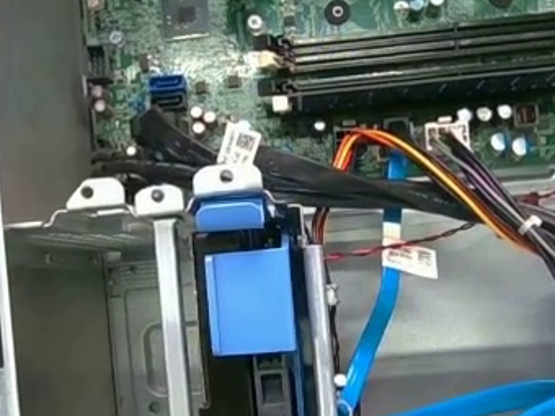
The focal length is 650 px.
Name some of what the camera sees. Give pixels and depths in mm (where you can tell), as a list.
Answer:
- disk (250, 304): 163 mm
- cable tags (408, 260)

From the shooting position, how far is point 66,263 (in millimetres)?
263

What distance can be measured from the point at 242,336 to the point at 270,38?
0.569 ft

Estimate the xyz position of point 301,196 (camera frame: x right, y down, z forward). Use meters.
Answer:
(0.009, -0.004, 0.246)

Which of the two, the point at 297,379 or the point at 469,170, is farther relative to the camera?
the point at 469,170

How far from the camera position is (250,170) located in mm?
165

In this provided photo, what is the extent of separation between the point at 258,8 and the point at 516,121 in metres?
0.130

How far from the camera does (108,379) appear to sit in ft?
0.994

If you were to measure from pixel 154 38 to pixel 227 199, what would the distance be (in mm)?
175

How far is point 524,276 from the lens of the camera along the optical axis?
1.040 feet

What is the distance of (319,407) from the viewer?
0.170 metres

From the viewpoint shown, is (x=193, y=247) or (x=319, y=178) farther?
(x=319, y=178)

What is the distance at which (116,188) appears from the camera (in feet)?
0.545

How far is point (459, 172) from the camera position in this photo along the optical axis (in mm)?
261

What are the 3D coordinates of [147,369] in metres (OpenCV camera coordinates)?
(-0.064, 0.080, 0.314)

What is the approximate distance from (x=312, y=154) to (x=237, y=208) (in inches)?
5.98

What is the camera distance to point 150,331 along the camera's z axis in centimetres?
31.6

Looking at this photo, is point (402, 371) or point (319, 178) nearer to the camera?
point (319, 178)
